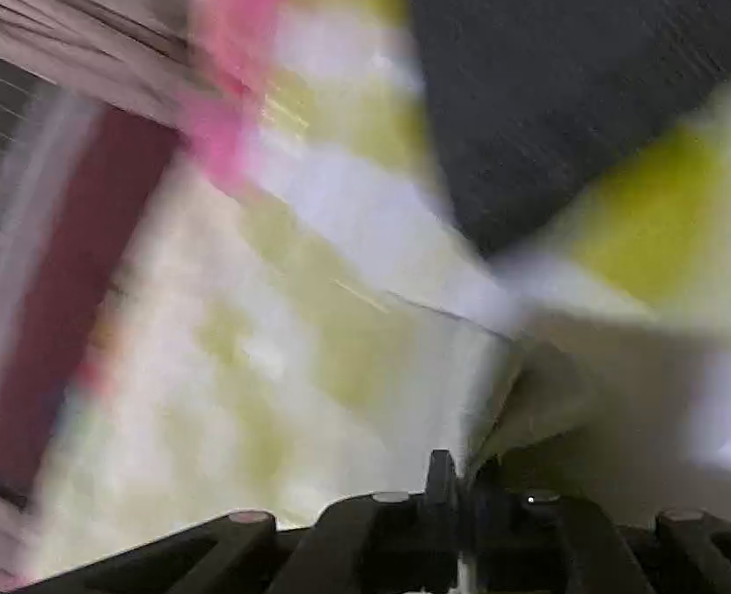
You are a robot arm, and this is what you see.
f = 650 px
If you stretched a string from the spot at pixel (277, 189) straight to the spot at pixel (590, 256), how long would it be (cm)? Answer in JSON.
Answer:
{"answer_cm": 40.3}
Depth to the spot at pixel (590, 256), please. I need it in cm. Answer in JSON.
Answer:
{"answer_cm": 20.3}
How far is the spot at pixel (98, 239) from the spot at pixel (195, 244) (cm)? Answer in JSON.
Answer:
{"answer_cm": 143.9}
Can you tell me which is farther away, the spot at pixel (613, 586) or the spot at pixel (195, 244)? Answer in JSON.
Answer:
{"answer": "spot at pixel (195, 244)"}
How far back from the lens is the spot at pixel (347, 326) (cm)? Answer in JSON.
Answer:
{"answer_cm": 35.7}
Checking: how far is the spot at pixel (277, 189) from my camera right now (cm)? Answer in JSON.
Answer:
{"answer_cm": 56.7}
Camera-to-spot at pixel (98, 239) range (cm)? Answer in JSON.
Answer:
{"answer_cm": 203.1}
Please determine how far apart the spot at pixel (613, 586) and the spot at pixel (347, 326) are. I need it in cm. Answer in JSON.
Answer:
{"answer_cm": 29.5}
